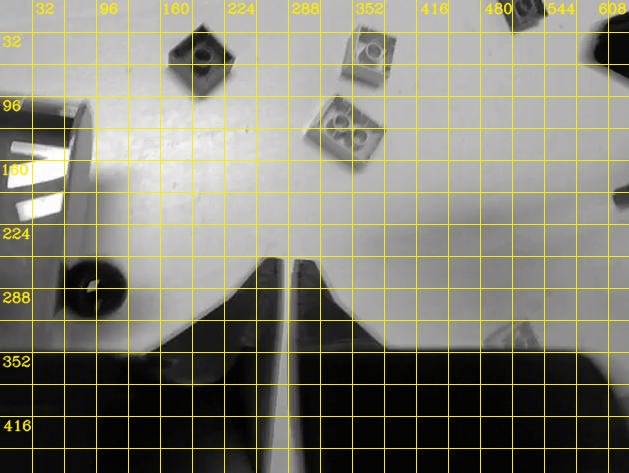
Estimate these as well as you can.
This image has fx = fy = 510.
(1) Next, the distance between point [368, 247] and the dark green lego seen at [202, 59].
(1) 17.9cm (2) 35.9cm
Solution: 1
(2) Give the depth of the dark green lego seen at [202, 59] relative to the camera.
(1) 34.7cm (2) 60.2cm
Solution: 1
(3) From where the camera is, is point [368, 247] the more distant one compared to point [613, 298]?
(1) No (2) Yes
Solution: 1
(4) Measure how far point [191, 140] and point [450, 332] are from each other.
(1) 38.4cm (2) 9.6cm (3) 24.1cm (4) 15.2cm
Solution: 3
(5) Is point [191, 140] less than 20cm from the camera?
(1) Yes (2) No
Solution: 2
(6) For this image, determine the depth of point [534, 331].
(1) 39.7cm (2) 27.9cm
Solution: 1
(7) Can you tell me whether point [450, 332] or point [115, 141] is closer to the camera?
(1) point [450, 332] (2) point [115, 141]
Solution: 2
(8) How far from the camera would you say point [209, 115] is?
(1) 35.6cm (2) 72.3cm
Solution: 1
